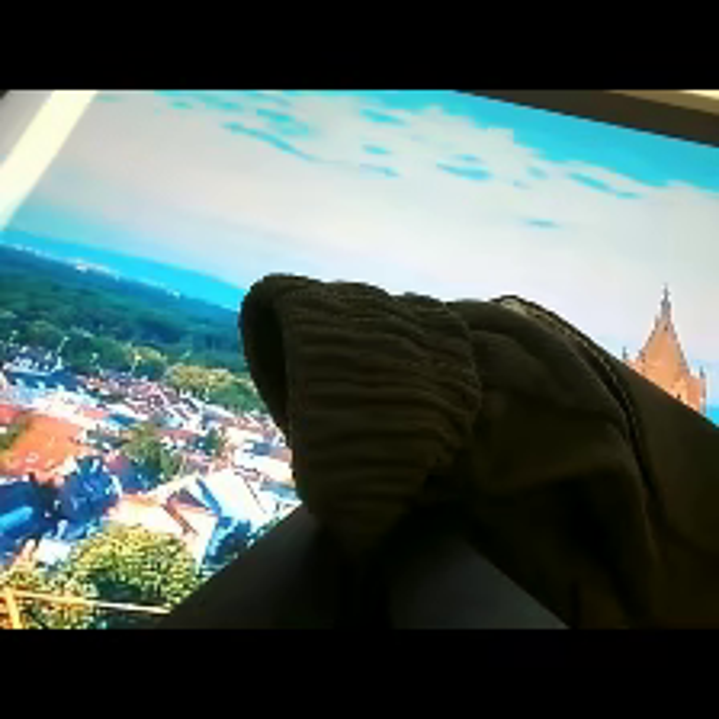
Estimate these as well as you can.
Of the two, the spot at pixel (450, 171) and the spot at pixel (52, 332), which one is farther back? the spot at pixel (450, 171)
For my depth test, please say which of the spot at pixel (107, 264) and the spot at pixel (52, 576) is the farther object. the spot at pixel (107, 264)
camera to the spot at pixel (566, 184) distance pls
(in centimetres) No need to be exact. 54 cm
So how far is the spot at pixel (52, 576) from the spot at pixel (450, 171) (centimetres)? No need to be exact. 37 cm
i need the depth for the spot at pixel (508, 207)
(in centimetres) No need to be exact. 52 cm
i need the depth for the spot at pixel (627, 248)
(in centimetres) No need to be exact. 50 cm
Estimate the real-world distance between the spot at pixel (52, 332) and the spot at pixel (508, 207). (in centimetres) No need to be exact. 31 cm
